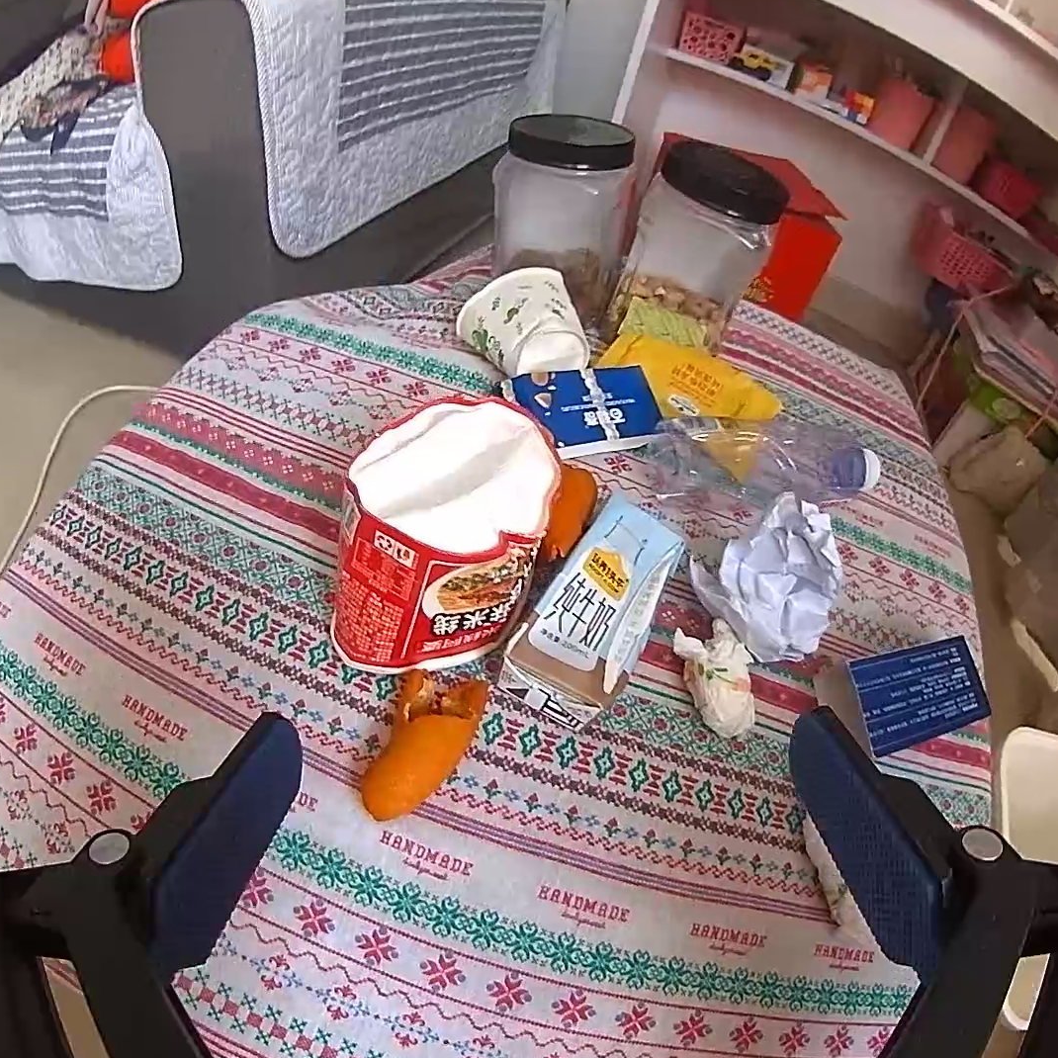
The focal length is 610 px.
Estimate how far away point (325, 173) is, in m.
0.504
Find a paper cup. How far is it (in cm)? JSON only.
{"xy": [524, 326], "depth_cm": 37.0}
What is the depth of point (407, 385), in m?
0.388
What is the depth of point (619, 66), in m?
0.878
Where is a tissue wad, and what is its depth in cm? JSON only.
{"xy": [722, 677], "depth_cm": 28.1}
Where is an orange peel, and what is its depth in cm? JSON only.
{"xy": [425, 747], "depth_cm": 23.8}
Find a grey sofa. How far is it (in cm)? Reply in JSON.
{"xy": [282, 114], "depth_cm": 39.8}
